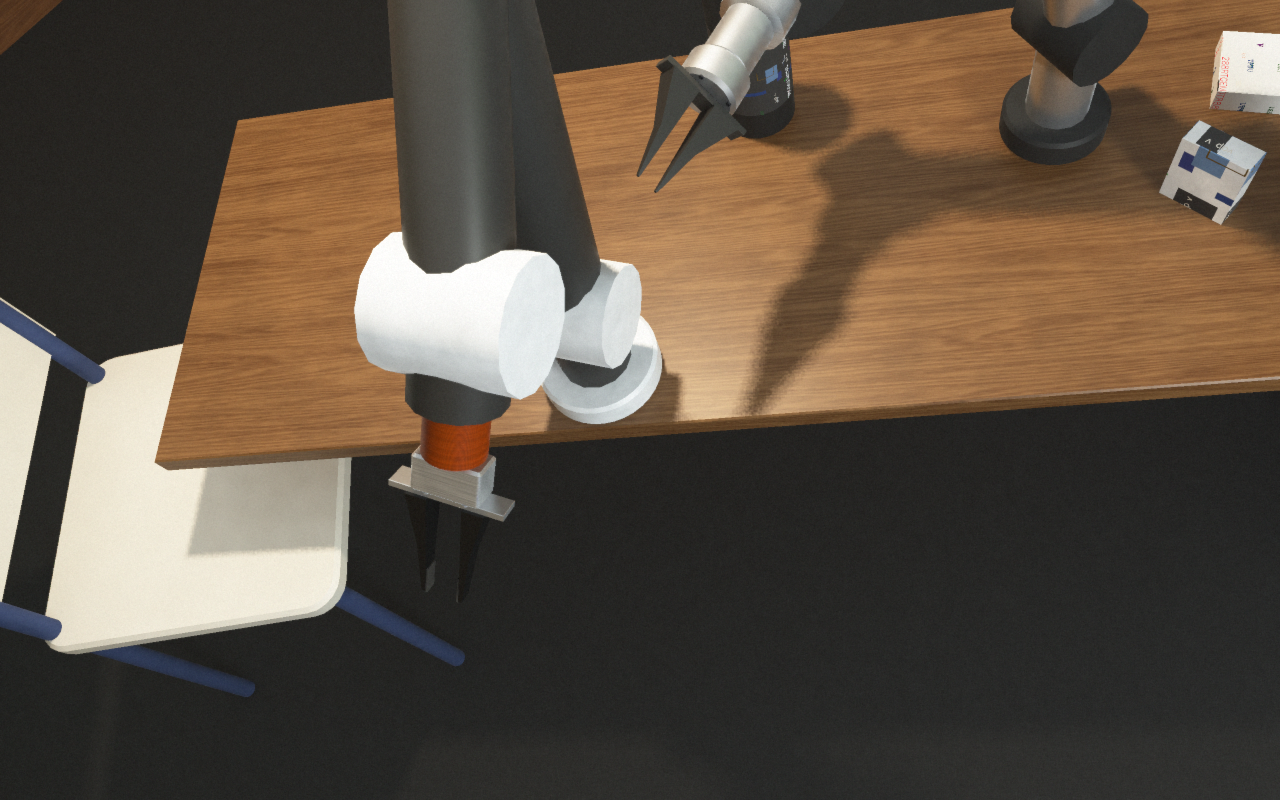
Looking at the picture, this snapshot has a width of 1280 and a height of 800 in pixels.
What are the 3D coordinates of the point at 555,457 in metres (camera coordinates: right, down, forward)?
(-0.152, 0.103, 1.757)

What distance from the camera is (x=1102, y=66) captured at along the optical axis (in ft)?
3.161

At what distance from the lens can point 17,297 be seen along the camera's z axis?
2206mm

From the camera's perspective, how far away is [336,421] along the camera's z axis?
3.704ft

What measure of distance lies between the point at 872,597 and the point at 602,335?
0.833 m

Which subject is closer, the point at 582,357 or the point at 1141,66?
the point at 582,357

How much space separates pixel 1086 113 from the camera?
1059mm

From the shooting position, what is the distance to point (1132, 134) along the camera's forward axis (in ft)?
3.537

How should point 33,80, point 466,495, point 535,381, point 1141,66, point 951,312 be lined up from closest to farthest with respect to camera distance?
point 535,381, point 466,495, point 951,312, point 1141,66, point 33,80

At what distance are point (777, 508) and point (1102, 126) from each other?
0.796 m

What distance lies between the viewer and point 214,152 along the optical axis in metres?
2.279

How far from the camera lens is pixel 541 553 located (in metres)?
1.683

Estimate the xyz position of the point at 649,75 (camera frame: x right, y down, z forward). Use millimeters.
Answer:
(12, -418, 1261)

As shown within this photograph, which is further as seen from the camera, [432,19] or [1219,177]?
[1219,177]

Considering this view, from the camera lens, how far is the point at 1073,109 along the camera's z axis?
40.65 inches

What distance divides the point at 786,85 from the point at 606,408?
0.436m

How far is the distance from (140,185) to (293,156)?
1190 millimetres
